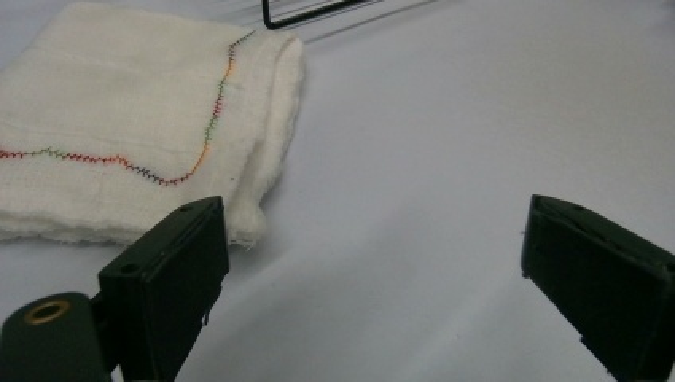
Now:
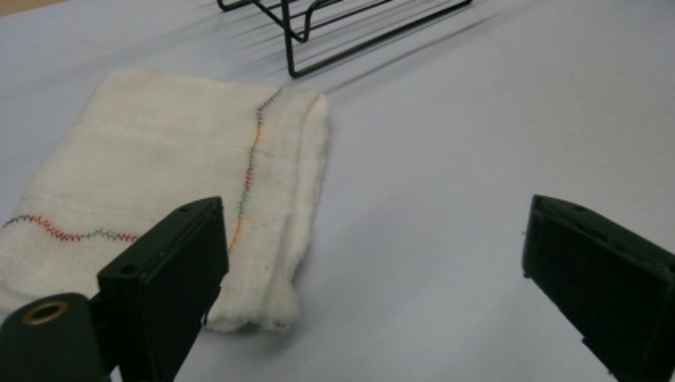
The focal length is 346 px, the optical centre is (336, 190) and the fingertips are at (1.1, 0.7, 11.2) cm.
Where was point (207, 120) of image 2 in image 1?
[175, 52]
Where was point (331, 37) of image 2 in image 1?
out of view
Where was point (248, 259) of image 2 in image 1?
[213, 174]
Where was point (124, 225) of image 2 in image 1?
[77, 145]
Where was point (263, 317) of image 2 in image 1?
[227, 227]
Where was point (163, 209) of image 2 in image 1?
[121, 129]
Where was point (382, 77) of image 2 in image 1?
[359, 32]
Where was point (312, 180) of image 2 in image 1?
[285, 115]
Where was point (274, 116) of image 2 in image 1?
[247, 54]
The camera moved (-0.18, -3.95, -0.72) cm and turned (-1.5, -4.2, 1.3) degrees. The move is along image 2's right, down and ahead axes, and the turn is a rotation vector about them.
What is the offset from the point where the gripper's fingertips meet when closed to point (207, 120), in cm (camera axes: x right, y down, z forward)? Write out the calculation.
In image 1: (175, 52)
Lens distortion: small
Without the rotation = (175, 52) rotated by (1.5, 4.2, -1.3) degrees = (200, 49)
Disparity in y = 49 - 120 = -71 px
Pixels from centre = 49 - 190 = -141 px
Depth = (focal length · move down - pixels from centre · move ahead) / disparity = (346 · (-3.95) - (-141) · (-0.72)) / (-71) = (-1366.7 - 101.52) / (-71) = -1468.22 / (-71) = 20.7 cm
Right of the camera = (x - centre x) · depth / focal length = (207 - 336) · 20.7 / 346 = -7.7 cm
Down from the camera = (y - centre y) · depth / focal length = (120 - 190) · 20.7 / 346 = -4.2 cm
From the fingertips = (right, down, depth) - fingertips = (-7.7, -4.2, 20.7) - (1.1, 0.7, 11.2) = (-8.8, -4.9, 9.5) cm
Between the fingers? no
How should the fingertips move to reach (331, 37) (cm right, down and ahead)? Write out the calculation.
In image 1: out of view, so can't triangulate
Depth ≈ 27.2 cm
Right of the camera = (x - centre x) · depth / focal length = (331 - 336) · 27.2 / 346 = -0.4 cm
Down from the camera = (y - centre y) · depth / focal length = (37 - 190) · 27.2 / 346 = -12.0 cm
From the fingertips = (right, down, depth) - fingertips = (-0.4, -12.0, 27.2) - (1.1, 0.7, 11.2) = (-1.5, -12.7, 16.0) cm
Between the fingers? no
